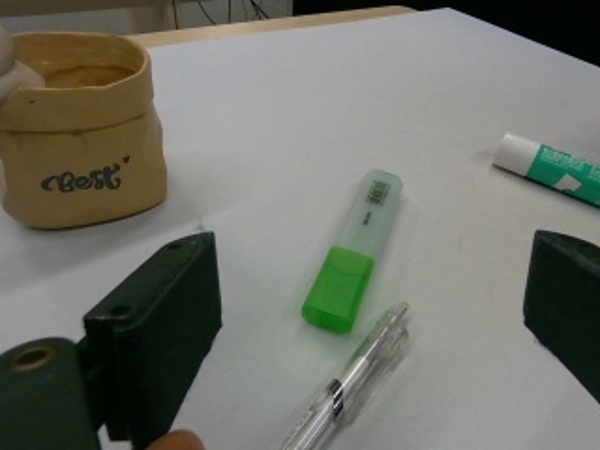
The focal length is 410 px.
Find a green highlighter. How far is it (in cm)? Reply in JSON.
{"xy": [330, 304], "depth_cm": 18.2}
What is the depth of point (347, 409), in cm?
16.2
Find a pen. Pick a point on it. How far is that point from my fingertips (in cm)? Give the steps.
Where the fingertips would meet: pixel (376, 252), depth ≈ 11.4 cm
Pen: pixel (340, 402), depth ≈ 16.0 cm
Forward = object depth - fingertip depth = 16.0 - 11.4 = 4.6 cm
Right of the fingertips ≈ -1.0 cm
Down from the fingertips ≈ 6.2 cm
Distance = √(forward² + right² + down²) = √(4.6² + (-1.0)² + 6.2²) = 7.8 cm
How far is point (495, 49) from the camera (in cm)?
53.2
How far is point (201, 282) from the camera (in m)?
0.084
